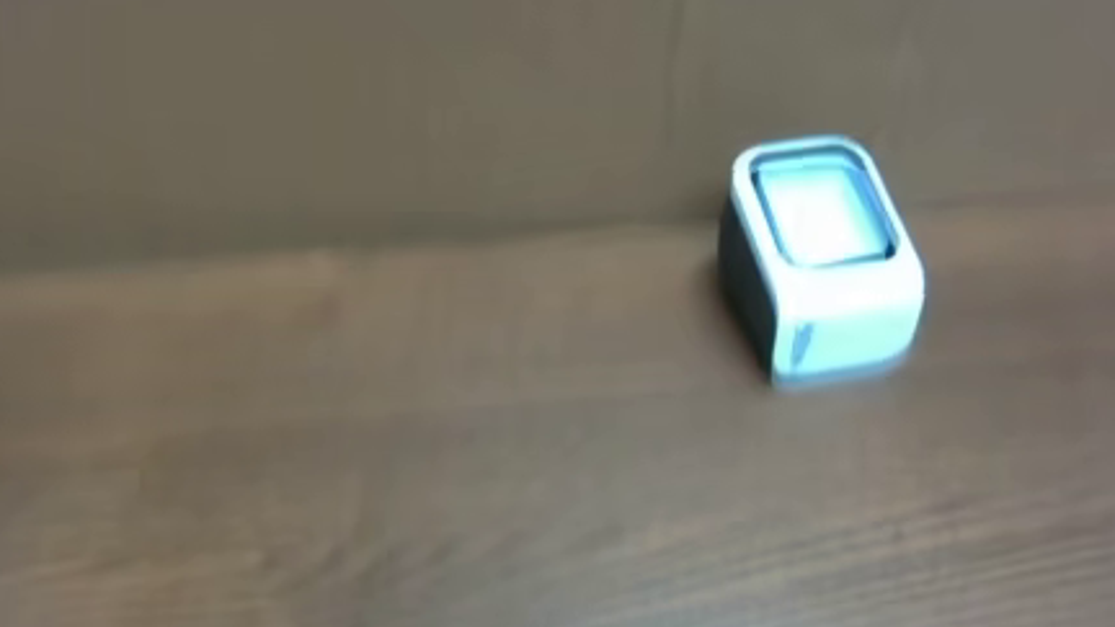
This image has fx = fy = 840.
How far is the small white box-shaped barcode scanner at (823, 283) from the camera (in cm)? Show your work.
Actual span ≈ 14.6 cm
Opposite edges: (801, 141), (838, 378)
Span in pixels = √((838 − 801)² + (378 − 141)²) = 240 px
Depth = focal length × actual span ÷ span in pixels = 840 × 14.6 ÷ 240 = 51.1 cm
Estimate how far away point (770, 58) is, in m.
0.535
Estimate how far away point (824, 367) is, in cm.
49.8
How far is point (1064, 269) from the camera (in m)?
0.564
